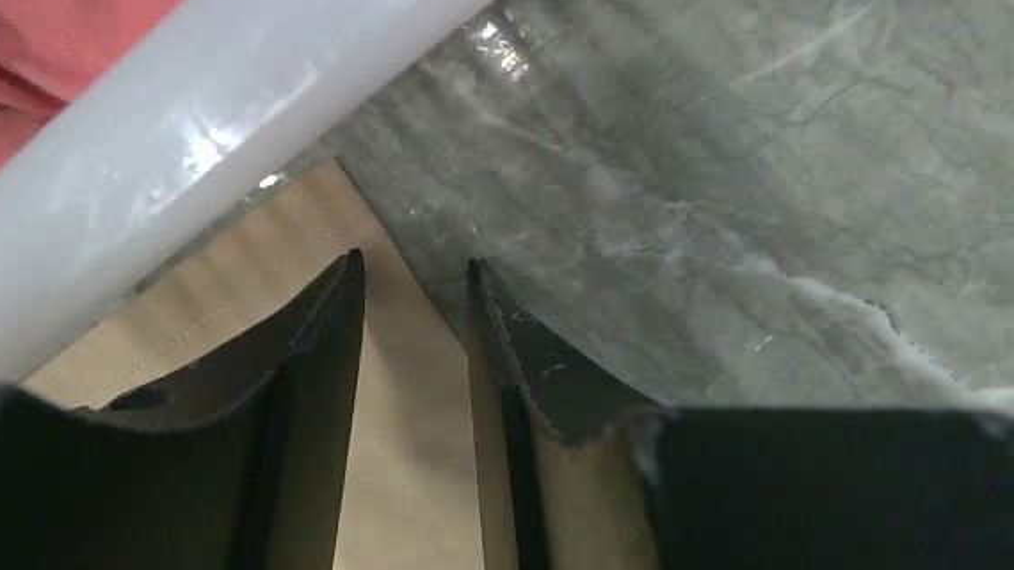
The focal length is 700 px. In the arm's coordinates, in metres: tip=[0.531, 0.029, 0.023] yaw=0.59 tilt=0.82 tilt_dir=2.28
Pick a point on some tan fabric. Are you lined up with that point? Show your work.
Tan fabric: pixel (406, 554)
Where the gripper would land if lowered vertically: (420, 267)
Error right in the picture ≈ -0.004 m
Error up in the picture ≈ -0.068 m
Picture right, in the arm's axes = (cos(yaw), sin(yaw)) = (cos(0.59), sin(0.59)) = (0.831, 0.556)
Picture up, in the arm's axes = (-sin(yaw), cos(yaw)) = (-0.556, 0.831)
Move = error right · picture right + error up · picture up = -0.004 · (0.831, 0.556) + (-0.068) · (-0.556, 0.831) = (0.034, -0.059) m
Goal = tip + move = (0.531, 0.029) + (0.034, -0.059) = (0.565, -0.030) m
Length of the move = √(0.034² + (-0.059)²) = 0.068 m
Lined up (within 0.02 m)? 0.068 ≥ 0.02, so no
